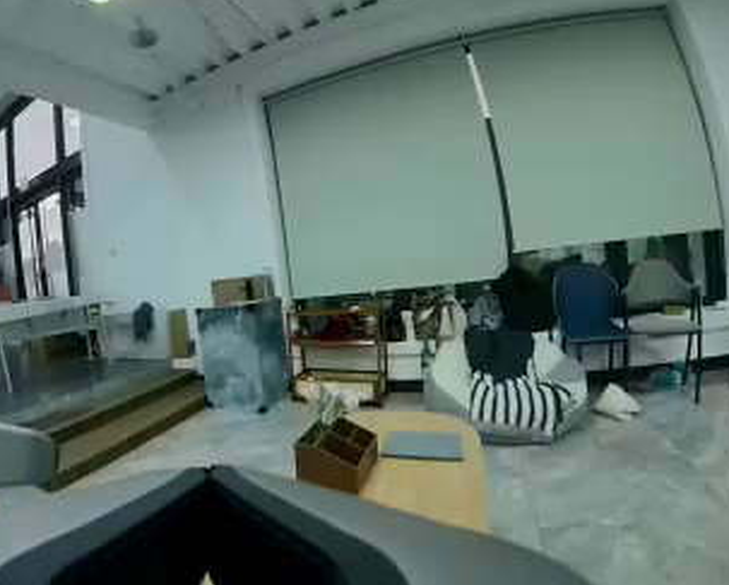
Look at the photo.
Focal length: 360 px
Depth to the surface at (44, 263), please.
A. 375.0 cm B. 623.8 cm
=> A
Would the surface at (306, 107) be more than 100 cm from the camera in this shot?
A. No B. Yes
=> B
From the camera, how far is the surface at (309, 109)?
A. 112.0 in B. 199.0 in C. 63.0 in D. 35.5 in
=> A
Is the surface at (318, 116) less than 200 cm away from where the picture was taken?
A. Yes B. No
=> B
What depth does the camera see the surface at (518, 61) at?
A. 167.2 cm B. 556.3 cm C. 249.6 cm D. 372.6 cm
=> C
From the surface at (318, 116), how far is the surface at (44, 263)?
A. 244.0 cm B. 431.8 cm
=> B
